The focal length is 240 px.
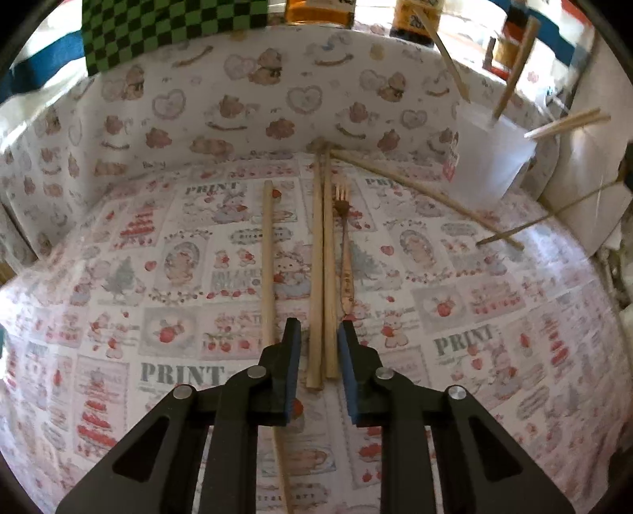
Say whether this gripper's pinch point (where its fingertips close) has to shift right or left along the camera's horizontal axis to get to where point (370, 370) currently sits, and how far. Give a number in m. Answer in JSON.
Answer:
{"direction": "right", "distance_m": 0.019}

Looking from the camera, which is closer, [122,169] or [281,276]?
[281,276]

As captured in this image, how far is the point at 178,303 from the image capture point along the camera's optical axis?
0.440 feet

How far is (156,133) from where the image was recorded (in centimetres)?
18.1

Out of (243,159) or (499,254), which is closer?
(499,254)

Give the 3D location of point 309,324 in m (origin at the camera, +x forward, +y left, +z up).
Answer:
(0.134, 0.003, -0.033)

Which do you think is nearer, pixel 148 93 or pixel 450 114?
pixel 148 93

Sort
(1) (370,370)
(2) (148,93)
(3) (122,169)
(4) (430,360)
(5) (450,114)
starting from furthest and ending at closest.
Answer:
(5) (450,114) > (3) (122,169) > (2) (148,93) > (4) (430,360) > (1) (370,370)

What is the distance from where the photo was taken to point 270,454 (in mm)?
89

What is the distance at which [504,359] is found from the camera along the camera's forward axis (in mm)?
121

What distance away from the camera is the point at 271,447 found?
0.091 metres

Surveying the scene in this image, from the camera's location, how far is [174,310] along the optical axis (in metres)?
0.131

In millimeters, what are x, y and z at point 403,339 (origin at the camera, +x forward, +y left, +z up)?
(131, -52, -44)

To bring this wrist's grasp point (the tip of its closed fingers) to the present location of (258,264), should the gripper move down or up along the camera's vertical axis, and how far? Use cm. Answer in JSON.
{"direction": "up", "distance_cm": 3.5}

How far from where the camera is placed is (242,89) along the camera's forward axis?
17.4 cm

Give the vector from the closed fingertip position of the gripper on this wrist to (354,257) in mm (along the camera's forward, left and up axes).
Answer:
(35, -27, 39)

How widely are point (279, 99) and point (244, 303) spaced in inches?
7.45

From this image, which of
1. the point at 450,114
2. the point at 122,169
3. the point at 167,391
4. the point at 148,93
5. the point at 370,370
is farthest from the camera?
the point at 450,114

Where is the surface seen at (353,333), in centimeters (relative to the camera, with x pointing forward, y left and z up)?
(10.3, -1.7, -3.1)

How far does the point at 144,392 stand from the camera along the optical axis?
0.098 metres

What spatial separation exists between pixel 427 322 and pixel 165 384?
0.160 metres

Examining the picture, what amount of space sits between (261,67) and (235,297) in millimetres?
199

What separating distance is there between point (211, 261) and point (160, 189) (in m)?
0.125

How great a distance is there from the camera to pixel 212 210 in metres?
0.187

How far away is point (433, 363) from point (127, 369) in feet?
0.600

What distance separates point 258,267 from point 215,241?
0.138 ft

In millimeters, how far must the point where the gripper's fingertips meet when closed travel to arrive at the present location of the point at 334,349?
16
